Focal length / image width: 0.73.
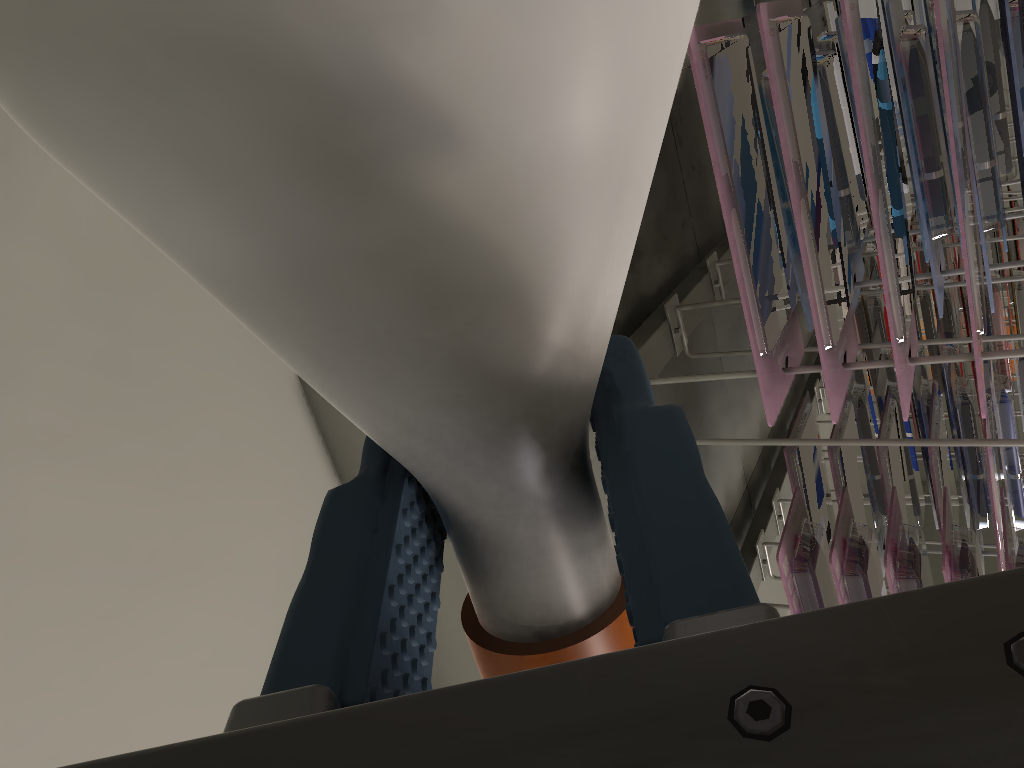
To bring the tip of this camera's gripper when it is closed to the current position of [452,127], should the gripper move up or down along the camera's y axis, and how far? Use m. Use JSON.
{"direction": "up", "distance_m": 0.034}

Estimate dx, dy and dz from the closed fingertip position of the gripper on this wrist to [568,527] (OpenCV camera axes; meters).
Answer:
(0.009, 0.019, -0.034)

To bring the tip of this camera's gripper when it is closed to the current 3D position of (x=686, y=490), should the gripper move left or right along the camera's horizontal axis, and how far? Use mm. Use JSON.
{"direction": "right", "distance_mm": 23}

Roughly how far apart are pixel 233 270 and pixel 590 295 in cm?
4.8

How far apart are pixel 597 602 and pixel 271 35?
0.312ft

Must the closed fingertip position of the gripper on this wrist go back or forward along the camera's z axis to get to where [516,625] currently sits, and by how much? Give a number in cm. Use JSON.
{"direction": "back", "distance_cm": 3.0}

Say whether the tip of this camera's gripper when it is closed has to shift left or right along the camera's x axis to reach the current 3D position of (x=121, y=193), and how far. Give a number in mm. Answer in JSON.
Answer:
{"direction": "left", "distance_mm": 51}

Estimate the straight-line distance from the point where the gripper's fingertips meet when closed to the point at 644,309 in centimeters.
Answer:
47.4

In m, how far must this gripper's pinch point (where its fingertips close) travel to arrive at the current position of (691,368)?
0.567

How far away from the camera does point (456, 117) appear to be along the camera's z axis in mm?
88

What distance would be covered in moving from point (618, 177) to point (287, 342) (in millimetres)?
50

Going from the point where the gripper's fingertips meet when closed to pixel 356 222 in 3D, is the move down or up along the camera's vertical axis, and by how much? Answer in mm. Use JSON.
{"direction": "up", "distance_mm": 24}

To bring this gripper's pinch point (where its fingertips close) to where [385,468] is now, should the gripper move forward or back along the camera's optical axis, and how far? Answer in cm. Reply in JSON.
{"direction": "back", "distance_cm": 2.7}

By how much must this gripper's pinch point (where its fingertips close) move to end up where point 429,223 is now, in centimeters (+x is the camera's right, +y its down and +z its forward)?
(-1.1, -2.4, -6.0)

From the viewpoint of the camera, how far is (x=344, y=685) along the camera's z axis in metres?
0.090

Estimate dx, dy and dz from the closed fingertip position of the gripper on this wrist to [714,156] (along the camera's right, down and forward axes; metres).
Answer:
(0.089, -0.105, 0.179)

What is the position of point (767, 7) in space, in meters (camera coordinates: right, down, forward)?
(0.106, -0.156, 0.313)

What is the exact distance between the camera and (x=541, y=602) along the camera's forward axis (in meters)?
0.122

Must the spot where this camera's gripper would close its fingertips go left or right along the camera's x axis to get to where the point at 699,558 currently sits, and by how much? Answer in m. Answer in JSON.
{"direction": "right", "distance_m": 0.022}

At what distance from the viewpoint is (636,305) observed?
23.57 inches
